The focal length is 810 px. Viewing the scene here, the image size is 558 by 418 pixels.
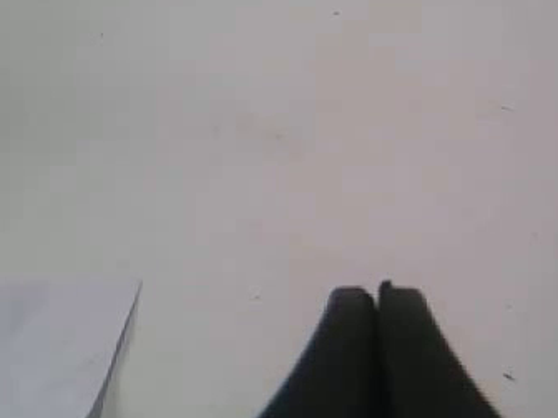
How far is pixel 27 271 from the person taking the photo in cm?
30.8

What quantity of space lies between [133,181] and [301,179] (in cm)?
6.6

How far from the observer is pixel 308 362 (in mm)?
95

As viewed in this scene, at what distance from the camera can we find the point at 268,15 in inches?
15.50

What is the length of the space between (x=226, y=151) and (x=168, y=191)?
0.095 feet

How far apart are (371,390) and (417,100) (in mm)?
263

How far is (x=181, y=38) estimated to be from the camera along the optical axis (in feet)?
1.275

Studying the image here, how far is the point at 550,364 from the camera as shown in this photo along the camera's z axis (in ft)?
0.831

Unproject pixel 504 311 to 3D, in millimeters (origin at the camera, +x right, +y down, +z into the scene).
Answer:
(74, 34, 268)

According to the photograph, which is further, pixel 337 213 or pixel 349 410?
pixel 337 213

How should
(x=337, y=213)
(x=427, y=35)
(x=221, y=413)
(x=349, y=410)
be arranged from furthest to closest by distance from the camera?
1. (x=427, y=35)
2. (x=337, y=213)
3. (x=221, y=413)
4. (x=349, y=410)

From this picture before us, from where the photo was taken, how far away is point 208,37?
38.7 centimetres

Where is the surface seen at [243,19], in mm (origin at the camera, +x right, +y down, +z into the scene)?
(-18, -92, 394)

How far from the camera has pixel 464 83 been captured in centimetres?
34.4

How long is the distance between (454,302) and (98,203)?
0.464 ft

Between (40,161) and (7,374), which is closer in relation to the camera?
(7,374)

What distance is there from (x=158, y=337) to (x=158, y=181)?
72 millimetres

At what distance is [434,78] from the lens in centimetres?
34.8

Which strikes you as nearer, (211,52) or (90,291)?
(90,291)

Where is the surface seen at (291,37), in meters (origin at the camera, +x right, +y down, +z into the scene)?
(0.005, -0.081, 0.380)

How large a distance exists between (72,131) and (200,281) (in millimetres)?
103

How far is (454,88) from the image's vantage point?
34.3cm

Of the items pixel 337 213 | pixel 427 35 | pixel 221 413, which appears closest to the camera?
pixel 221 413
